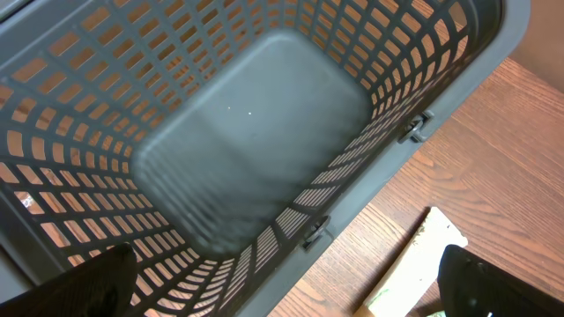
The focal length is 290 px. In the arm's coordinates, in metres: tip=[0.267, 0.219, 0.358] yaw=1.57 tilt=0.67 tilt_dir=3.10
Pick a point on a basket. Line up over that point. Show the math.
Basket: at (256, 151)
Where the gripper would land: (275, 231)
Gap right in the image ~ -0.031 m
Gap up in the image ~ 0.120 m
Image right, in the arm's axes = (cos(yaw), sin(yaw)) = (cos(1.57), sin(1.57)) = (0.001, 1.000)
Image up, in the arm's axes = (-sin(yaw), cos(yaw)) = (-1.000, 0.001)
Move = gap right * image right + gap up * image up = -0.031 * (0.001, 1.000) + 0.120 * (-1.000, 0.001) = (-0.120, -0.031) m
Target = tip + move = (0.267, 0.219) + (-0.120, -0.031) = (0.147, 0.188) m
Distance to move = sqrt((-0.120)**2 + (-0.031)**2) = 0.124 m
Already lined up (within 0.02 m)? 0.124 >= 0.02, so no
